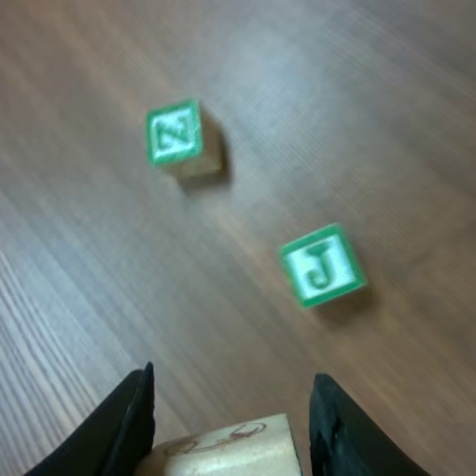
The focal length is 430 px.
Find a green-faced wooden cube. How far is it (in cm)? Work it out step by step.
Location: (317, 257)
Opposite edges: (290, 279), (353, 252)
Size in pixels = sqrt((353 - 290)^2 + (279 - 252)^2) = 69 px
Real size ≈ 3.0 cm
Distance = focal length * real size / size in pixels = 430 * 3.0 / 69 = 18.7 cm
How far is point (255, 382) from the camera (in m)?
0.222
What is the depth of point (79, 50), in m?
0.283
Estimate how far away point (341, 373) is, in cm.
20.9
